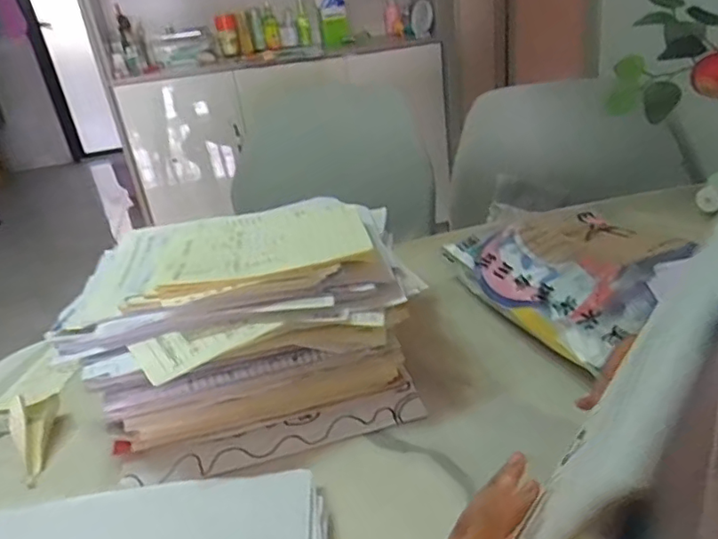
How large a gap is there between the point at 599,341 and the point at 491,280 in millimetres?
185

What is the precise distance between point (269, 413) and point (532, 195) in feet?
3.258

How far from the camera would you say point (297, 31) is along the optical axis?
107.19 inches

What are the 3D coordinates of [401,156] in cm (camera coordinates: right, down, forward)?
(11.1, -29.2, 149.0)

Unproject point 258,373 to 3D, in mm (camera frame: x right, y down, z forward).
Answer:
(-103, 106, 599)

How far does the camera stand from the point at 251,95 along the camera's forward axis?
2.362 meters

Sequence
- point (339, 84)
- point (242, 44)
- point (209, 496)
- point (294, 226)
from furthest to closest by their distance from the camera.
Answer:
point (242, 44), point (339, 84), point (294, 226), point (209, 496)

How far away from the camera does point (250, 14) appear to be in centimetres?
257.6

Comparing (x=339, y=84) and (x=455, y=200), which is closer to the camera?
(x=455, y=200)

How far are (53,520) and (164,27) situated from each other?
8.152ft

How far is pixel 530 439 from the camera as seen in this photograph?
0.530 metres

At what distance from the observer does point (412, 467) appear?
20.77 inches

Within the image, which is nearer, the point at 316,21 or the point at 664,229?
the point at 664,229

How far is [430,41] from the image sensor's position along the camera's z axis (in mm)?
2729

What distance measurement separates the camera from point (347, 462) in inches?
21.13

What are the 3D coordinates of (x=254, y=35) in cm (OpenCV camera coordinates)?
(-46.4, -104.8, 261.0)

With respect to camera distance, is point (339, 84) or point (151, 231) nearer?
point (151, 231)

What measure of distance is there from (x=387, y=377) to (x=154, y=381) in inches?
9.34

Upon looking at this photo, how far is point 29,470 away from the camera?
584 millimetres

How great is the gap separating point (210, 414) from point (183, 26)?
242.1 centimetres

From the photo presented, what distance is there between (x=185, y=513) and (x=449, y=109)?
2.625m

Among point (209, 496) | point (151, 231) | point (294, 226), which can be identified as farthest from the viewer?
point (151, 231)

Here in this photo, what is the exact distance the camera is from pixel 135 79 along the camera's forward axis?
87.74 inches
